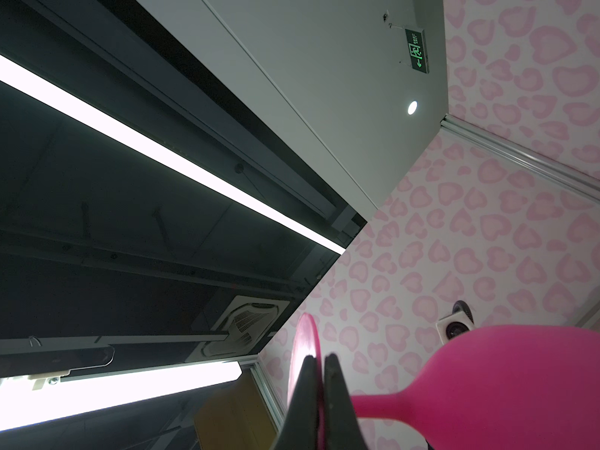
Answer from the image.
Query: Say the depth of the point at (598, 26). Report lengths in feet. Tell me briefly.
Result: From where the picture was taken, the point at (598, 26) is about 1.2 feet away.
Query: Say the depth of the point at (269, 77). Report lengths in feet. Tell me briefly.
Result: From where the picture was taken, the point at (269, 77) is about 5.1 feet away.
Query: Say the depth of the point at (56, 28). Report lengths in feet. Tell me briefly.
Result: From where the picture was taken, the point at (56, 28) is about 4.8 feet away.
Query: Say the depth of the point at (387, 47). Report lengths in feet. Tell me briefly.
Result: From where the picture was taken, the point at (387, 47) is about 6.1 feet away.
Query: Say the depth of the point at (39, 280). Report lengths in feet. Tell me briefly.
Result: From where the picture was taken, the point at (39, 280) is about 6.5 feet away.
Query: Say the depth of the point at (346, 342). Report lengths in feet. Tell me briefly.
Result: From where the picture was taken, the point at (346, 342) is about 2.6 feet away.
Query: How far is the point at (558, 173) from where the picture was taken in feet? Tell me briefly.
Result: Seen from the camera, the point at (558, 173) lies at a depth of 1.9 feet.
